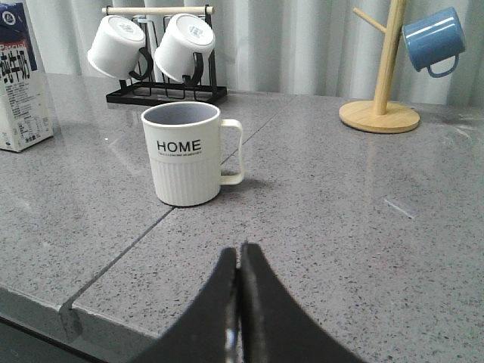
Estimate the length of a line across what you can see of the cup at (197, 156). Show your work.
Physical size ≈ 11.4 cm
Edge pixels: (187, 101), (206, 201)
Size in the image = √((206 - 187)² + (201 - 101)²) = 102 px
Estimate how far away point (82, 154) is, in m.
0.543
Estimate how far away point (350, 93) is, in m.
0.782
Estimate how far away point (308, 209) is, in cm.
39.7
